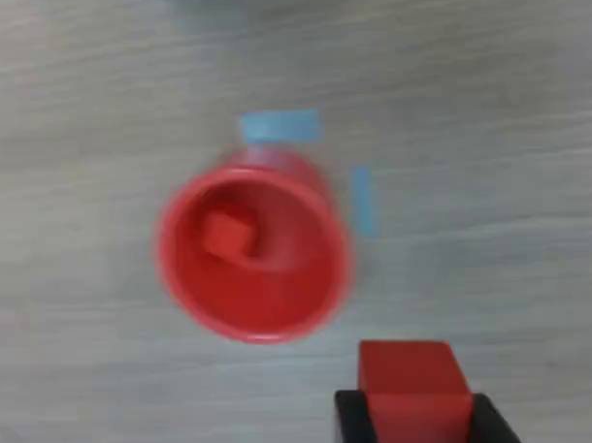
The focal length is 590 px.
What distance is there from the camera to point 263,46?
31.9cm

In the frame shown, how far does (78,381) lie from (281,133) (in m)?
0.230

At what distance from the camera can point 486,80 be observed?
31.7 centimetres

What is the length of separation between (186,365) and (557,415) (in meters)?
0.249

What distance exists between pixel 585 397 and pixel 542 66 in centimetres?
21.9

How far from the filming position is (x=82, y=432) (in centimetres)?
43.4

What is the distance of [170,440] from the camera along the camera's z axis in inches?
16.97

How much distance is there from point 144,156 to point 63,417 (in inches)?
8.34

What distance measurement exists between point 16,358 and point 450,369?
13.78 inches

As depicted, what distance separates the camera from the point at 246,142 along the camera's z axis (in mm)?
340

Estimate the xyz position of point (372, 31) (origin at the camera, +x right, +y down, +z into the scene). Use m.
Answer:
(0.040, -0.099, 0.312)

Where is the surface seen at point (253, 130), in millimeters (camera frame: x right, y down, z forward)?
(-24, -52, 337)

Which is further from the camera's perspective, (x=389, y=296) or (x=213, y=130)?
(x=389, y=296)

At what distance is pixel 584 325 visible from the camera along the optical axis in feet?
1.212

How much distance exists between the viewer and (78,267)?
1.246 ft

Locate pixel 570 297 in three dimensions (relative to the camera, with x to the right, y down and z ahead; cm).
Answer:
(16.6, 4.6, 36.3)

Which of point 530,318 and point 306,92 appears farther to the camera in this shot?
point 530,318

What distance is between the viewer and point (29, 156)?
35.3 cm

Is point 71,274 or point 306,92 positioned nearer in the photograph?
point 306,92

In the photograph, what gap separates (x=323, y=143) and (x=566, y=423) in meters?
0.250

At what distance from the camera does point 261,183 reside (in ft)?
1.117
